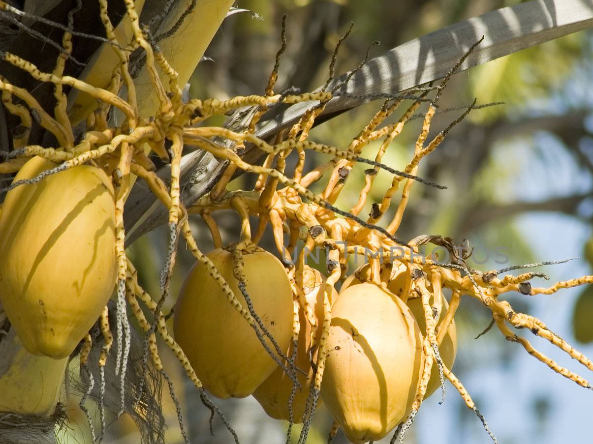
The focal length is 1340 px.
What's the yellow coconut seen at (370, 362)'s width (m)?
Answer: 0.132 metres.
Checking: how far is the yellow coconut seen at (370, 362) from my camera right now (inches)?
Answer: 73.2 inches.
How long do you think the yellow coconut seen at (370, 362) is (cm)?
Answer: 22.0 centimetres.
